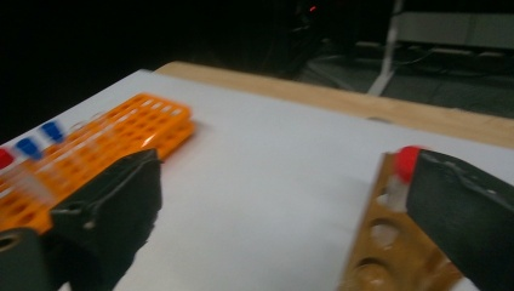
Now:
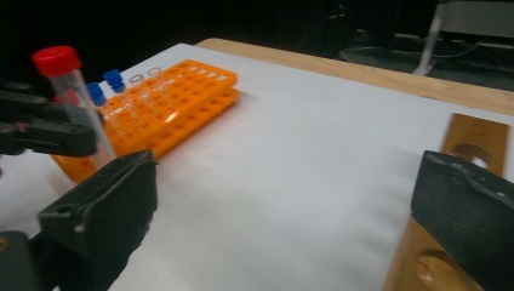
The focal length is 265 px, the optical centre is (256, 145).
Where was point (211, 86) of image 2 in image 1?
[165, 121]
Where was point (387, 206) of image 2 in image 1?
[335, 240]
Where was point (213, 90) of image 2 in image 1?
[168, 125]
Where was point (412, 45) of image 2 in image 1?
[374, 52]
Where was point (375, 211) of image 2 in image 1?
[323, 246]
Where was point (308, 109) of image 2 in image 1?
[263, 139]
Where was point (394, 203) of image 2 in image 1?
[342, 235]
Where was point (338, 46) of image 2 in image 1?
[305, 57]
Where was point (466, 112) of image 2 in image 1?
[408, 134]
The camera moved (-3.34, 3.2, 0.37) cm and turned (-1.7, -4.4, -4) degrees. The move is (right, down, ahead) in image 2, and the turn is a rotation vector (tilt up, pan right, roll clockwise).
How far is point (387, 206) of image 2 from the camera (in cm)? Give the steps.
Same point in image 1: (335, 240)
Lens distortion: small
Without the rotation = (335, 240) rotated by (1.7, 4.4, 4) degrees = (350, 240)
Disparity in x = 350 − 387 = -37 px
Pixels from centre = 350 − 256 = 94 px
Depth = (focal length × move right − pixels from centre × move ahead) ÷ disparity = (265 × (-3.34) − 94 × 0.37) ÷ (-37) = (-885.1 − 34.78) ÷ (-37) = -919.88 ÷ (-37) = 24.9 cm
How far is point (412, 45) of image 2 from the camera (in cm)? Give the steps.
Same point in image 1: (374, 52)
Lens distortion: small
Without the rotation = (374, 52) rotated by (1.7, 4.4, 4) degrees = (408, 49)
Disparity in x = 408 − 412 = -4 px, too small to triangulate
Estimated depth ≈ 182.6 cm
